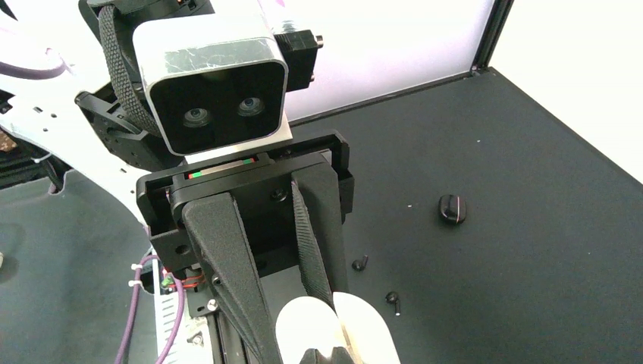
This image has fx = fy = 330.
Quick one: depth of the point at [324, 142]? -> 16.8 cm
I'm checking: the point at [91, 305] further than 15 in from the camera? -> Yes
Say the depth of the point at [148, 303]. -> 48.5 cm
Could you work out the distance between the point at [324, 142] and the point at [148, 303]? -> 45.5 cm
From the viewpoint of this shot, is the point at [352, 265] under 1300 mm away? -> Yes
